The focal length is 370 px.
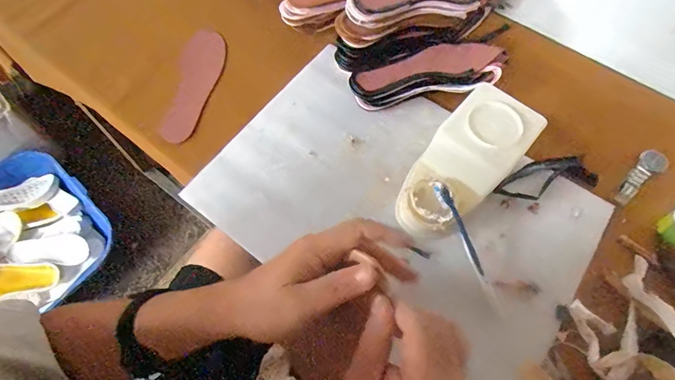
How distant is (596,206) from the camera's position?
0.55 meters

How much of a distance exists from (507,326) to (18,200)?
1.32 metres

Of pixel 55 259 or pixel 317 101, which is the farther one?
pixel 55 259

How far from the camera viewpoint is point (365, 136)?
589 mm

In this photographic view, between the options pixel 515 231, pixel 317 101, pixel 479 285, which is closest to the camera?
pixel 479 285

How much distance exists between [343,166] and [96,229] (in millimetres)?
934

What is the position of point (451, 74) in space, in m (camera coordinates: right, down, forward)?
(0.179, -0.182, 0.588)

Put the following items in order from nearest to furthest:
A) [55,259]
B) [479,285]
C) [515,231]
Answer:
[479,285] → [515,231] → [55,259]

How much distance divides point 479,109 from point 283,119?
0.29 meters

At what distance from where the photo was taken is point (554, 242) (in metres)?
0.53

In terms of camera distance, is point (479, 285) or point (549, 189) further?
point (549, 189)

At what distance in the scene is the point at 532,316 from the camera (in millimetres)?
482

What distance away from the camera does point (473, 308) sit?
0.47 meters

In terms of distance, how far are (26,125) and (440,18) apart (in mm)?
1246

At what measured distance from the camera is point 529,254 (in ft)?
1.73

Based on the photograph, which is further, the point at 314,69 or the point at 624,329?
the point at 314,69

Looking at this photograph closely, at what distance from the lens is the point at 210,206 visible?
1.864 ft

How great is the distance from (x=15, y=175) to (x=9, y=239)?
0.22 meters

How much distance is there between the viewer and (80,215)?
43.25 inches

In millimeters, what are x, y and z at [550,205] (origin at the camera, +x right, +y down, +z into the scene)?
(306, 22, 553)

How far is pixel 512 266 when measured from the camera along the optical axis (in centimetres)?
51.4

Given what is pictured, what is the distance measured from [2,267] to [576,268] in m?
1.34

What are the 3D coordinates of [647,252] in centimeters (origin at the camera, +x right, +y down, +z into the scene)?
(42.7, 8.6, 53.8)
